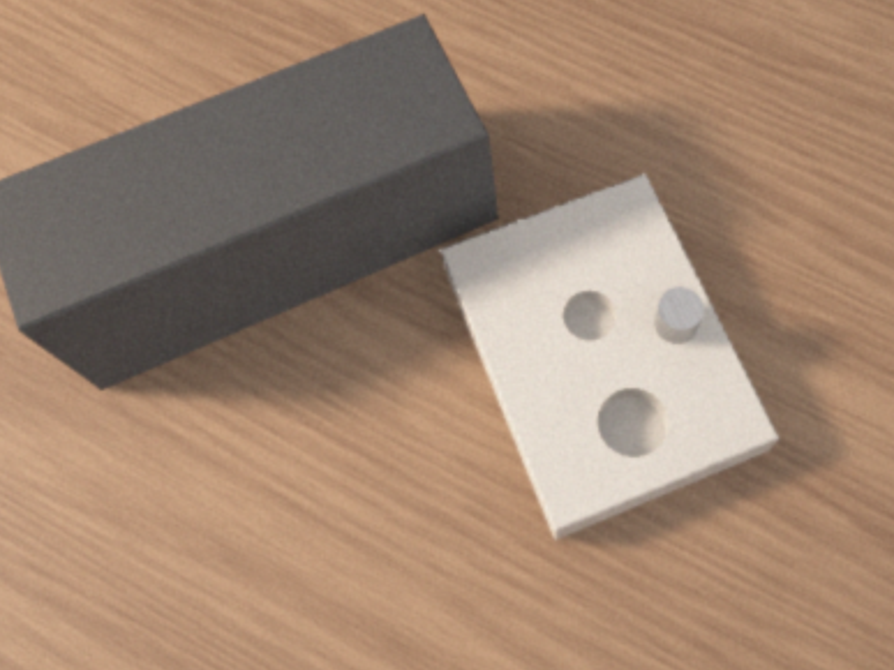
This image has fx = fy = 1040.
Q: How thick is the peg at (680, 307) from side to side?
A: ~0.5 inches
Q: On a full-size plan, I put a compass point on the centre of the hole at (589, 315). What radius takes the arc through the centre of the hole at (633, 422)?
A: ~1.2 inches
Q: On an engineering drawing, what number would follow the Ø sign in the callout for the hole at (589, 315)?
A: ~0.6 inches
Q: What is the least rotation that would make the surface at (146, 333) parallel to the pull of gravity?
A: ~0°
